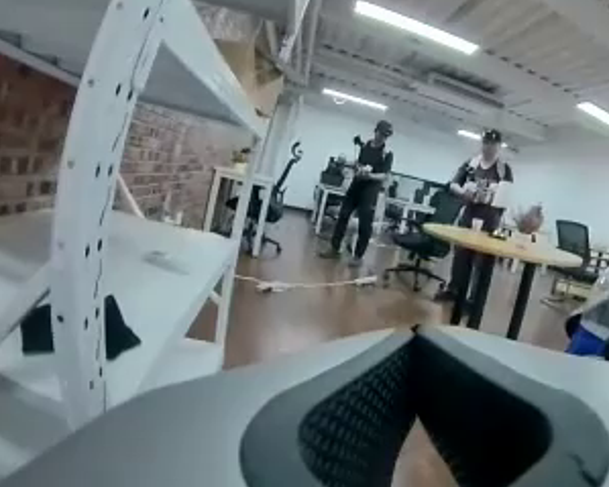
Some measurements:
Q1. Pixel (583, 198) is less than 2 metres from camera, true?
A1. No.

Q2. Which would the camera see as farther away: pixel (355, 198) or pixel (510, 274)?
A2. pixel (510, 274)

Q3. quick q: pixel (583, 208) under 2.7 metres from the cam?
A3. No.

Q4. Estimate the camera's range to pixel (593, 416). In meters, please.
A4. 0.04

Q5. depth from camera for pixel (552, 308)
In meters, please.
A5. 2.67

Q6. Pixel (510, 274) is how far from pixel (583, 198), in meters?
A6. 1.77

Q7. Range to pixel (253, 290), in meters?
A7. 2.42

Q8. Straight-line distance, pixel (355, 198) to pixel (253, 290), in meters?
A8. 1.68

